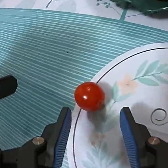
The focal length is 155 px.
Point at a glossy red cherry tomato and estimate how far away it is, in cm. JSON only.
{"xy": [89, 96], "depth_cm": 13.2}
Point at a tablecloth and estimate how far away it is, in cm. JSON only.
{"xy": [44, 54], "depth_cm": 19.0}
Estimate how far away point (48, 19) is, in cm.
21.5
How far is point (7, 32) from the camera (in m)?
0.230
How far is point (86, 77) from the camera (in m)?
0.164
